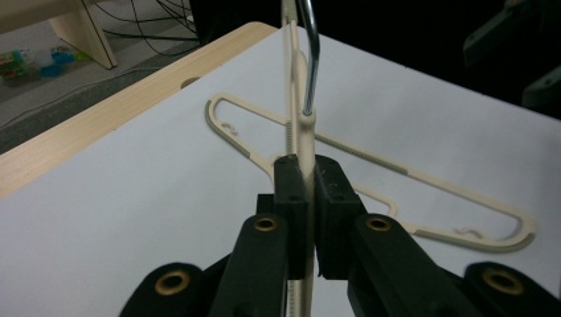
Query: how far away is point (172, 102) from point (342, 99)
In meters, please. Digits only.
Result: 0.249
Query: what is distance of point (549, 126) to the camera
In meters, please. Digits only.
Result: 0.401
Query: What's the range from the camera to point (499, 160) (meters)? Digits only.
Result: 0.362
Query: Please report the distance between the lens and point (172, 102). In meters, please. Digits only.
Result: 0.417
